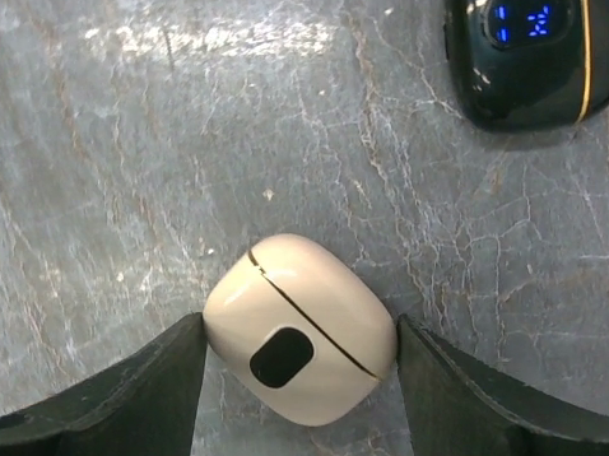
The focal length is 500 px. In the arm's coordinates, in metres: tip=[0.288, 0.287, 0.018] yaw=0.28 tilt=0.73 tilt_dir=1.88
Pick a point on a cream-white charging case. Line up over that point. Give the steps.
Cream-white charging case: at (302, 331)
Where the gripper would land: (300, 331)
Error right in the image ≈ 0.001 m
Error up in the image ≈ 0.005 m
Image right, in the arm's axes = (cos(yaw), sin(yaw)) = (cos(0.28), sin(0.28)) = (0.961, 0.276)
Image up, in the arm's axes = (-sin(yaw), cos(yaw)) = (-0.276, 0.961)
Move = error right * image right + error up * image up = 0.001 * (0.961, 0.276) + 0.005 * (-0.276, 0.961) = (0.000, 0.005) m
New position = tip + move = (0.288, 0.287) + (0.000, 0.005) = (0.288, 0.292) m
Distance to move = sqrt(0.000^2 + 0.005^2) = 0.005 m
Lined up already (within 0.02 m)? 0.005 < 0.02, so yes
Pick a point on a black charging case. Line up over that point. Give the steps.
Black charging case: at (537, 24)
Where the gripper would land: (300, 331)
Error right in the image ≈ 0.059 m
Error up in the image ≈ 0.081 m
Image right, in the arm's axes = (cos(yaw), sin(yaw)) = (cos(0.28), sin(0.28)) = (0.961, 0.276)
Image up, in the arm's axes = (-sin(yaw), cos(yaw)) = (-0.276, 0.961)
Move = error right * image right + error up * image up = 0.059 * (0.961, 0.276) + 0.081 * (-0.276, 0.961) = (0.034, 0.094) m
New position = tip + move = (0.288, 0.287) + (0.034, 0.094) = (0.322, 0.381) m
Distance to move = sqrt(0.034^2 + 0.094^2) = 0.100 m
Lined up already (within 0.02 m)? 0.100 >= 0.02, so no
